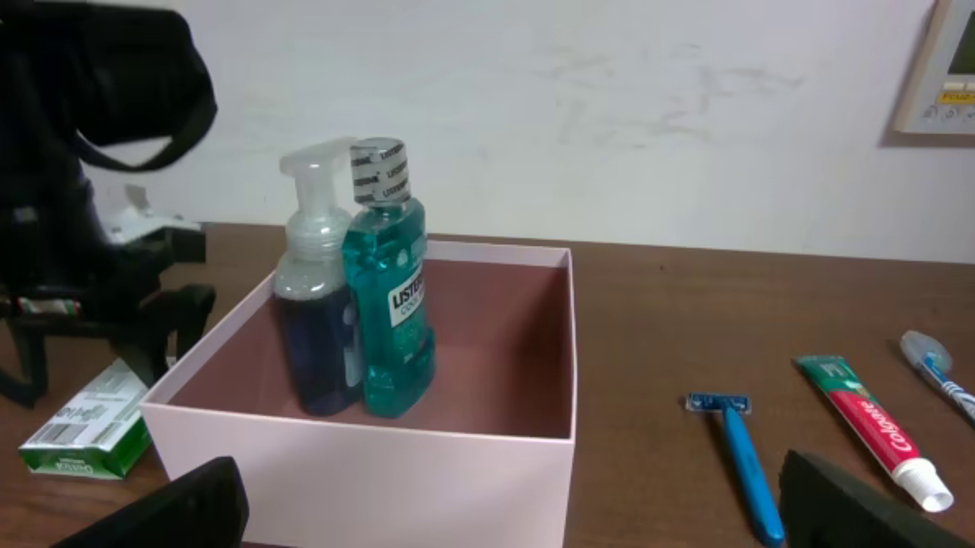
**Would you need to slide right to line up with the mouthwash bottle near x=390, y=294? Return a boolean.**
false

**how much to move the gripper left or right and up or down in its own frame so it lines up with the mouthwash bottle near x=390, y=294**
65 mm left, 60 mm down

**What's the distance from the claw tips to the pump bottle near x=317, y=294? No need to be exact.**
approximately 244 mm

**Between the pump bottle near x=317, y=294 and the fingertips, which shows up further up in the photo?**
the pump bottle near x=317, y=294

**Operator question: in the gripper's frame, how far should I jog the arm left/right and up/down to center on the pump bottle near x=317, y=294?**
109 mm left, 60 mm down

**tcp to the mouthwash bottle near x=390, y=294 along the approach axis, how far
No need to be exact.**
approximately 211 mm

